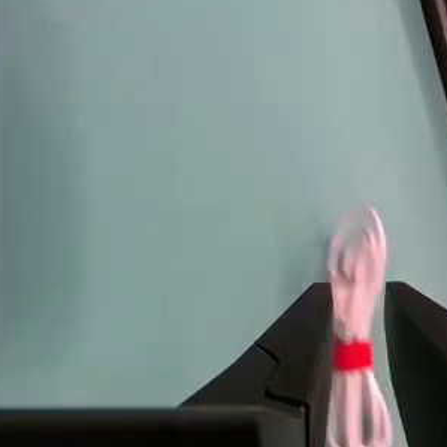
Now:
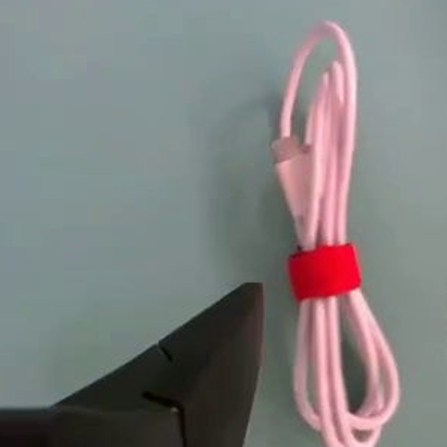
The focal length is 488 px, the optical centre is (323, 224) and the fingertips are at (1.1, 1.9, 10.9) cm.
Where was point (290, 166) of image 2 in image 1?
[340, 291]
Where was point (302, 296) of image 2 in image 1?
[340, 370]
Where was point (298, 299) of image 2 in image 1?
[337, 371]
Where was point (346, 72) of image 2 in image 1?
[378, 239]
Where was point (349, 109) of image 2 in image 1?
[380, 261]
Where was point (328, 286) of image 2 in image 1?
[355, 366]
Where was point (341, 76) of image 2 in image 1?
[372, 242]
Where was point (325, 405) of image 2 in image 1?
[350, 441]
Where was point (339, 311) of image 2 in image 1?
[356, 380]
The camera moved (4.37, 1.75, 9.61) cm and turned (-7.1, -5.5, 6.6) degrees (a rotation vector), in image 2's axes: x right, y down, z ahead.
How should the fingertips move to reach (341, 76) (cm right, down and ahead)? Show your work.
In image 1: (372, 242)
Lens distortion: small
Without the rotation = (372, 242) rotated by (7.1, 5.5, -6.6) degrees = (418, 173)
Disparity in y = 173 - 76 = 97 px
Pixels from centre = 173 - 224 = -51 px
Depth = (focal length * move down - pixels from centre * move ahead) / disparity = (488 * 1.75 - (-51) * 9.61) / 97 = (854 - (-490.11)) / 97 = 1344.11 / 97 = 13.9 cm
Right of the camera = (x - centre x) * depth / focal length = (341 - 323) * 13.9 / 488 = 0.5 cm
Down from the camera = (y - centre y) * depth / focal length = (76 - 224) * 13.9 / 488 = -4.2 cm
Offset = (right, down, depth) - fingertips = (0.5, -4.2, 13.9) - (1.1, 1.9, 10.9) = (-0.6, -6.1, 3.0) cm
Between the fingers? no
